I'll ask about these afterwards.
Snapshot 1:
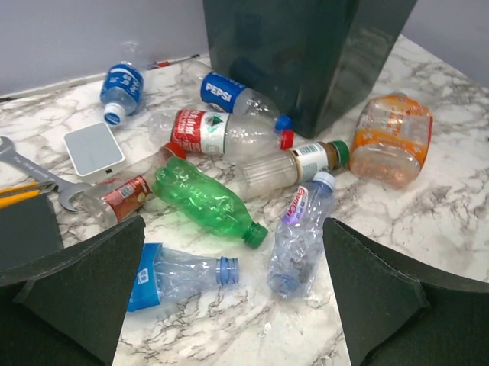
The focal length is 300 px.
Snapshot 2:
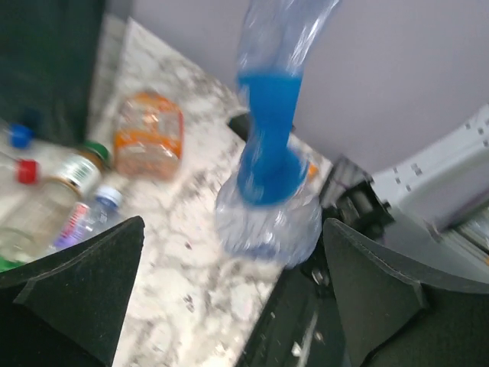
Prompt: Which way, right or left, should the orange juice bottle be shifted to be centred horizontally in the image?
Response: Right.

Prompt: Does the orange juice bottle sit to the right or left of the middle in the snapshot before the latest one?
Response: Right.

